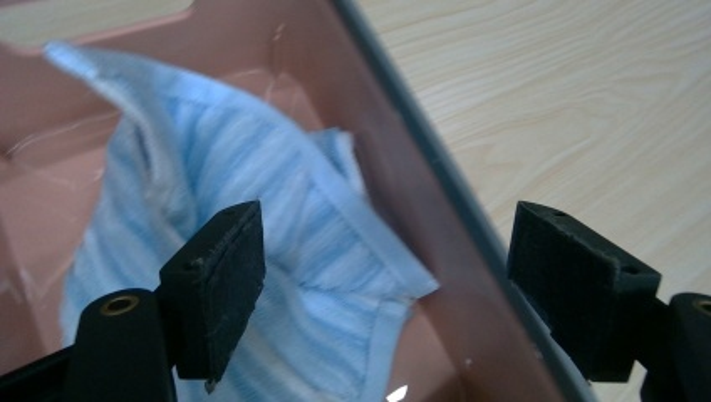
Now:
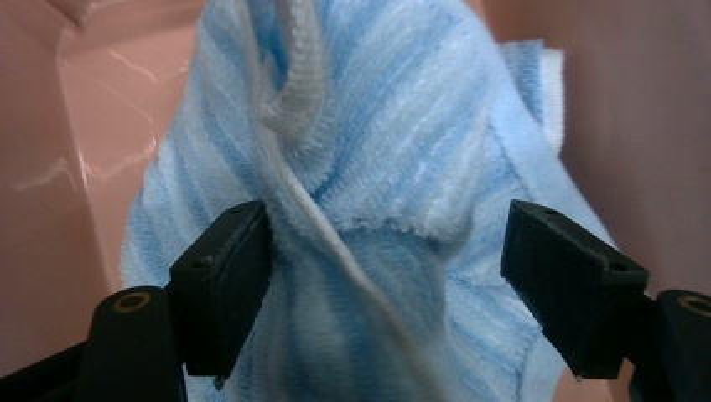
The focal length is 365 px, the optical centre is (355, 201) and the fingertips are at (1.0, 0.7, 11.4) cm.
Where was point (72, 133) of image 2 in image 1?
[13, 251]
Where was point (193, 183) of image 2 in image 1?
[111, 253]
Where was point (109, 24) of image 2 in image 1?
[35, 154]
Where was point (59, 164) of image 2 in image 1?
[3, 287]
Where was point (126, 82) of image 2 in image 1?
[52, 195]
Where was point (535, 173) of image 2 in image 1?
[348, 208]
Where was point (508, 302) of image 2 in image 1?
[353, 297]
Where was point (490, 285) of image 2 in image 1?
[333, 287]
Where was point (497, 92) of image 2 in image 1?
[313, 162]
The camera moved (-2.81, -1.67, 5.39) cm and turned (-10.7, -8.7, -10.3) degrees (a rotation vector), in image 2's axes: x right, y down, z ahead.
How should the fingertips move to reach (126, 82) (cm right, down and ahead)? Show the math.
Match in image 1: (52, 195)
Lens distortion: small, but there's too little parallax to triangulate reliably
Estimated depth ≈ 14.8 cm
Right of the camera = (x − centre x) × depth ÷ focal length = (126 − 355) × 14.8 ÷ 365 = -9.3 cm
Down from the camera = (y − centre y) × depth ÷ focal length = (82 − 201) × 14.8 ÷ 365 = -4.8 cm
From the fingertips = (right, down, depth) − fingertips = (-9.3, -4.8, 14.8) − (1.0, 0.7, 11.4) = (-10.3, -5.5, 3.4) cm
If I closed now, would that point be between the fingertips? no
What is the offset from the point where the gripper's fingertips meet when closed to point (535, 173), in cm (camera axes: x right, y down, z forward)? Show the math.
Match in image 1: (348, 208)
Lens distortion: small
Without the rotation = (348, 208) rotated by (10.7, 8.7, 10.3) degrees = (409, 143)
Disparity in x = 409 − 535 = -126 px
Pixels from centre = 409 − 355 = 54 px
Depth = (focal length × move right − pixels from centre × move ahead) ÷ disparity = (365 × (-2.81) − 54 × 5.39) ÷ (-126) = (-1025.65 − 291.06) ÷ (-126) = -1316.71 ÷ (-126) = 10.5 cm
Right of the camera = (x − centre x) × depth ÷ focal length = (535 − 355) × 10.5 ÷ 365 = 5.2 cm
Down from the camera = (y − centre y) × depth ÷ focal length = (173 − 201) × 10.5 ÷ 365 = -0.8 cm
From the fingertips = (right, down, depth) − fingertips = (5.2, -0.8, 10.5) − (1.0, 0.7, 11.4) = (4.2, -1.5, -0.9) cm
If I closed now, would that point be between the fingertips? maybe
